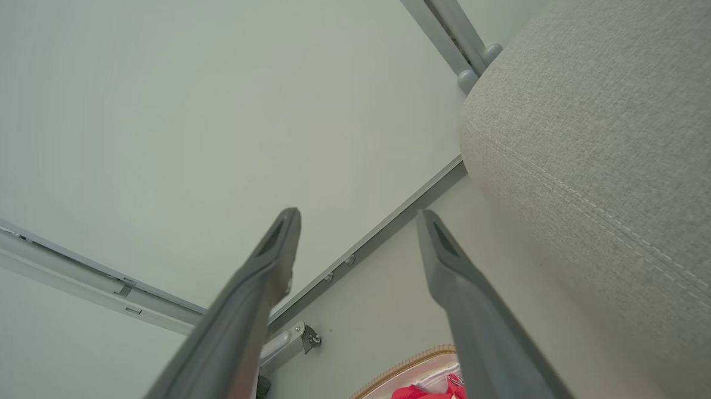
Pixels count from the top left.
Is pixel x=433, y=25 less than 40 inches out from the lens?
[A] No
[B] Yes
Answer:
B
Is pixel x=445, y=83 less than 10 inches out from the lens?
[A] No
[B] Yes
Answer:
A
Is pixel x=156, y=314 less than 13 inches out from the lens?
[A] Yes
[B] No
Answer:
B
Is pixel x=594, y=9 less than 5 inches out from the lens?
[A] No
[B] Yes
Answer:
A
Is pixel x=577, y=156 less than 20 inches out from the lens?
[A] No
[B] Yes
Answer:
B
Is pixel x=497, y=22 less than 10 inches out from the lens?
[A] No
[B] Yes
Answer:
A
